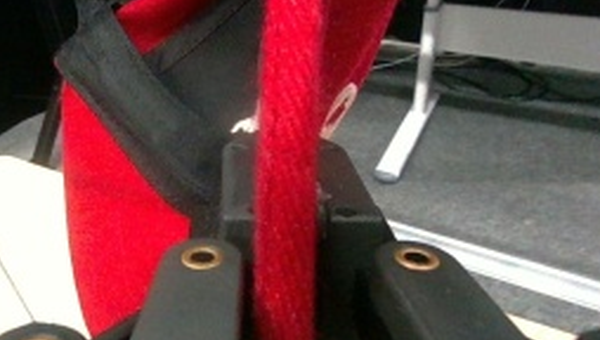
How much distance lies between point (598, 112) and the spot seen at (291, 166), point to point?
Roughly 199 centimetres in a straight line.

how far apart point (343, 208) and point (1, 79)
Best guess: 169 centimetres.

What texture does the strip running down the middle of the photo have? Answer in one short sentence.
It has a woven texture with fine slanting ribs.

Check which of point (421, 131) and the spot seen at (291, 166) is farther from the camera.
Point (421, 131) is further away.

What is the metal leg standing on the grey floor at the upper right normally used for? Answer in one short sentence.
It is normally used to hold up a piece of furniture, such as a table or desk.

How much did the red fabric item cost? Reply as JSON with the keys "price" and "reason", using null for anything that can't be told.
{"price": null, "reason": "The photo doesn't show what the red fabric item cost."}

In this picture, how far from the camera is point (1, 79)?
146 centimetres from the camera.

